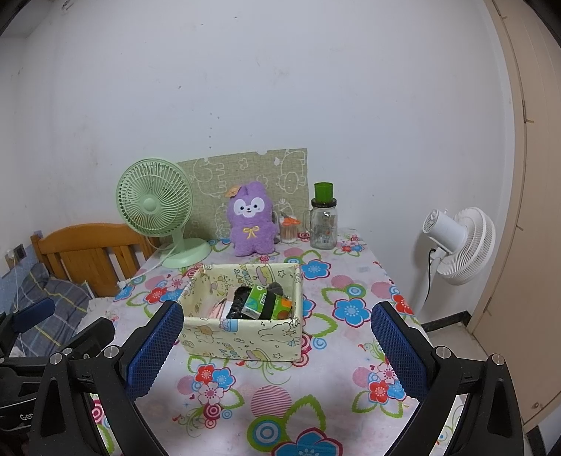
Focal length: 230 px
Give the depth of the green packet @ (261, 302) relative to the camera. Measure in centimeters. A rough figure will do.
about 36 centimetres

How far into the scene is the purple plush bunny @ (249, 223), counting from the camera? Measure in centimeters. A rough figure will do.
about 65 centimetres

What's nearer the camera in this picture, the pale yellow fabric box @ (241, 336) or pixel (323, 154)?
the pale yellow fabric box @ (241, 336)

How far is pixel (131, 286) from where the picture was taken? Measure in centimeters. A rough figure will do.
about 53 centimetres

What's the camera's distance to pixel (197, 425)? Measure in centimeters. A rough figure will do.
about 21 centimetres

